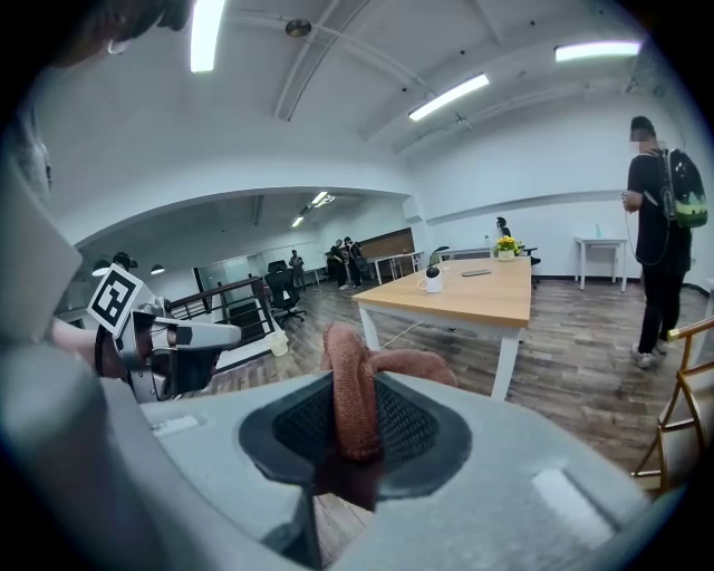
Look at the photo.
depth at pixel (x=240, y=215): 465.9 cm
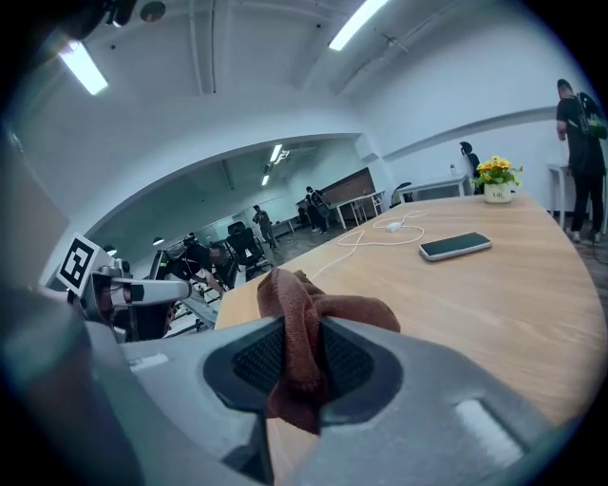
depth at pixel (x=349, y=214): 446.6 cm
